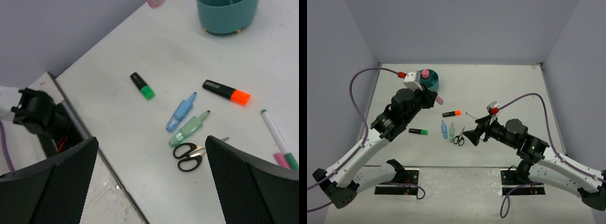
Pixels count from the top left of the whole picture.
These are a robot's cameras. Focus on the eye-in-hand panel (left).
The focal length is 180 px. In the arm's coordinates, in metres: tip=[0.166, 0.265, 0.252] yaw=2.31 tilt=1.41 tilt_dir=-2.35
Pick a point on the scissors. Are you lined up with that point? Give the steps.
Scissors: at (188, 156)
Going straight down, the gripper lands at: (196, 184)
Error right in the image ≈ -0.009 m
Error up in the image ≈ 0.054 m
Image right, in the arm's axes = (cos(yaw), sin(yaw)) = (cos(2.31), sin(2.31)) = (-0.674, 0.739)
Image up, in the arm's axes = (-sin(yaw), cos(yaw)) = (-0.739, -0.674)
Move = error right * image right + error up * image up = -0.009 * (-0.674, 0.739) + 0.054 * (-0.739, -0.674) = (-0.034, -0.043) m
Goal = tip + move = (0.166, 0.265) + (-0.034, -0.043) = (0.132, 0.222) m
Length of the move = sqrt((-0.034)^2 + (-0.043)^2) = 0.055 m
Lined up (within 0.02 m)? 0.055 >= 0.02, so no
